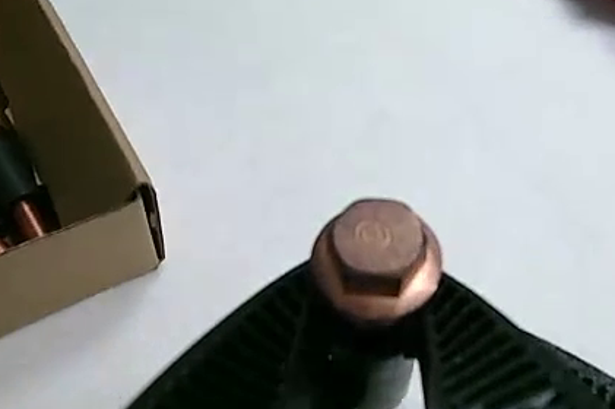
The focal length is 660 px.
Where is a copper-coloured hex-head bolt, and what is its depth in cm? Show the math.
Location: (377, 253)
Endpoints: (340, 215), (415, 309)
Size in pixels = sqrt((415 - 340)**2 + (309 - 215)**2) = 120 px
Actual size ~ 2.2 cm
Depth = focal length * actual size / size in pixels = 660 * 2.2 / 120 = 12.1 cm
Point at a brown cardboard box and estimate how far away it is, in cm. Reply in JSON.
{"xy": [8, 62], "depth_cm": 31.2}
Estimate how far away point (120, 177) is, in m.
0.246
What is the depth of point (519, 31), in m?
0.414
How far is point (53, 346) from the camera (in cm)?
25.0
